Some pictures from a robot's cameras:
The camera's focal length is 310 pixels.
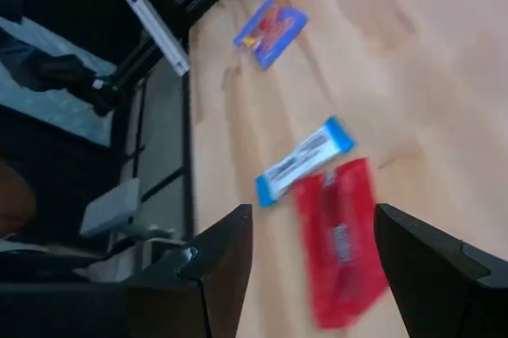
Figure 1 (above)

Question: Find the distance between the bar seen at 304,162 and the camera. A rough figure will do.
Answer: 10 inches

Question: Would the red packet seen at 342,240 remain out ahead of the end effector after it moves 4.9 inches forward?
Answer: No

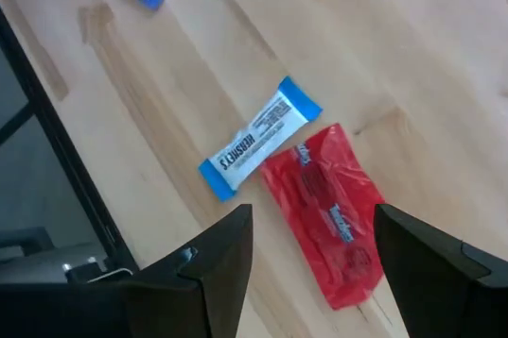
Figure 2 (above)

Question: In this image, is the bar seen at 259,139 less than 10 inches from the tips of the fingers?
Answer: Yes

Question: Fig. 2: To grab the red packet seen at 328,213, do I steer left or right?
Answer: Right

